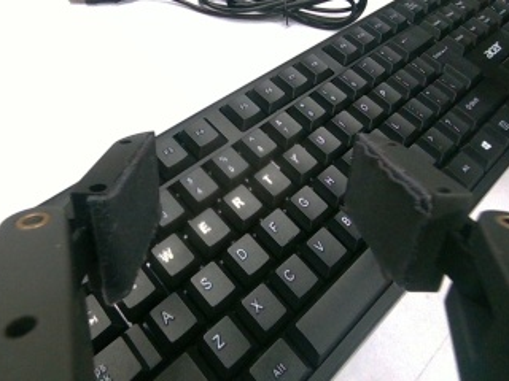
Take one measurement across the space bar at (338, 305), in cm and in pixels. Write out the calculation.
True size ≈ 1.6 cm
Opposite edges: (325, 292), (355, 321)
Apparent size = √((355 − 325)² + (321 − 292)²) = 42 px
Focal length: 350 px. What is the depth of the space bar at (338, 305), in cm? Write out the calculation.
Distance = focal length × true size / apparent size = 350 × 1.6 / 42 = 13.3 cm
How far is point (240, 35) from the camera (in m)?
0.247
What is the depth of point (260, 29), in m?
0.253
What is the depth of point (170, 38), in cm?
23.7
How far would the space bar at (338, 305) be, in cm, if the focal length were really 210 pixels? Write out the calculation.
Distance = focal length × true size / apparent size = 210 × 1.6 / 42 = 8.0 cm
